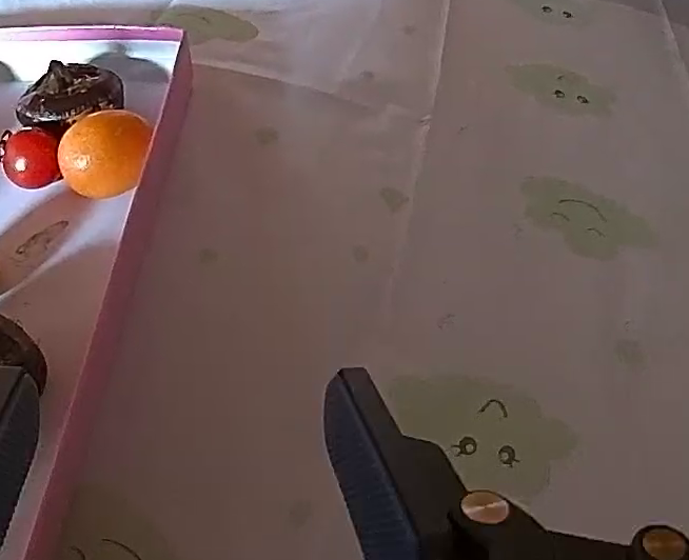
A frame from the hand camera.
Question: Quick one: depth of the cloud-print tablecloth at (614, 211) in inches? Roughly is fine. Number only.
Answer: 11

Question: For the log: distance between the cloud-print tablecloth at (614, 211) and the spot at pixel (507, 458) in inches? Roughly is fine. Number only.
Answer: 6

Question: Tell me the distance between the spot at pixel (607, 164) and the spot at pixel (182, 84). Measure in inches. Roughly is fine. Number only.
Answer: 8

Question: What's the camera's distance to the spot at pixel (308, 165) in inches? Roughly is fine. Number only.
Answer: 11

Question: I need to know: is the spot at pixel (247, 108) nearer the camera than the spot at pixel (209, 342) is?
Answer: No

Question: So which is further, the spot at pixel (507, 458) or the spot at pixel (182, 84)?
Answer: spot at pixel (182, 84)

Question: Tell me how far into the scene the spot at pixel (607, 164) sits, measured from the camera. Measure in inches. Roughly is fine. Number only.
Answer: 12

